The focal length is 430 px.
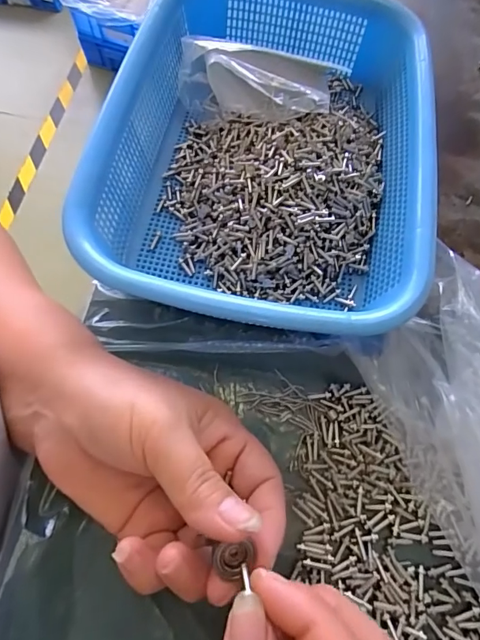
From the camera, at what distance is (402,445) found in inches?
10.55

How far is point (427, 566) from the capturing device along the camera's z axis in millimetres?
253

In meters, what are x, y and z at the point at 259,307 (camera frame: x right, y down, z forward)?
(0.011, -0.008, 0.224)

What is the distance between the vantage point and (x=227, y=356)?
0.937 ft

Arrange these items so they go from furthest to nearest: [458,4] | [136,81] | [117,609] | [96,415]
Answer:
1. [458,4]
2. [136,81]
3. [117,609]
4. [96,415]

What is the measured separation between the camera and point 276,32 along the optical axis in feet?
1.131

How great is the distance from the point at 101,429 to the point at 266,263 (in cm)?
14.0

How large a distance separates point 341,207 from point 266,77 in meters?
0.105

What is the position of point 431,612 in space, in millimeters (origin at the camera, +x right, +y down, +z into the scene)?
(102, 151, 247)

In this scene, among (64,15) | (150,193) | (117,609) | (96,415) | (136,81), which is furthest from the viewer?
(64,15)

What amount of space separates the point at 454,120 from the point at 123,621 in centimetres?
40.4

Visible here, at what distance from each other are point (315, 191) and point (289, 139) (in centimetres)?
4.4

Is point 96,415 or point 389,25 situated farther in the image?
point 389,25

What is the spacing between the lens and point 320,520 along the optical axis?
25.6 cm

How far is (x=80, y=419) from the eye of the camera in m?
0.214

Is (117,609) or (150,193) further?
(150,193)

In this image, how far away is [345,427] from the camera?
0.896 ft

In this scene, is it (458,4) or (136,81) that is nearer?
(136,81)

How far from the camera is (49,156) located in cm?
124.3

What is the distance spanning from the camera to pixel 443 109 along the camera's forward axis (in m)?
0.335

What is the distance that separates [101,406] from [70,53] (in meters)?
1.559

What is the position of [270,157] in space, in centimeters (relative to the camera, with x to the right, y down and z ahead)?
(2.1, -11.5, 28.8)

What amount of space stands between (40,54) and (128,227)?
1538mm
